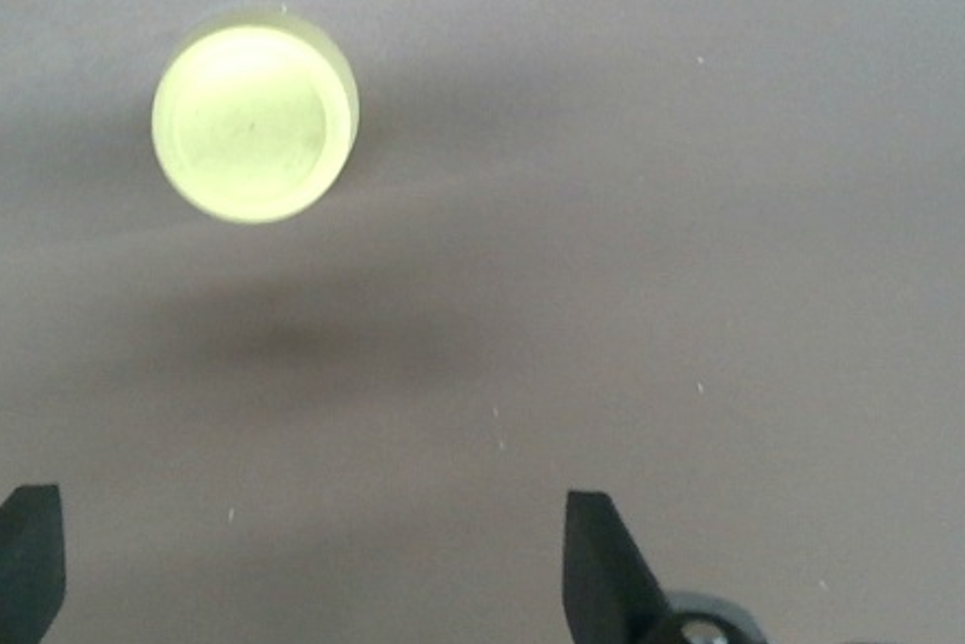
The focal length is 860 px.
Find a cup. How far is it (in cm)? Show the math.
Position in the image: (254, 115)
Edge pixels: (164, 71), (347, 162)
Size in pixels = sqrt((347 - 164)^2 + (162 - 71)^2) = 204 px
Physical size: about 5.8 cm
Depth = focal length * physical size / size in pixels = 860 * 5.8 / 204 = 24.5 cm
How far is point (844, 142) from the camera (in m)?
0.353
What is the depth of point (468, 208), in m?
0.340
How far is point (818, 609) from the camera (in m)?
0.389
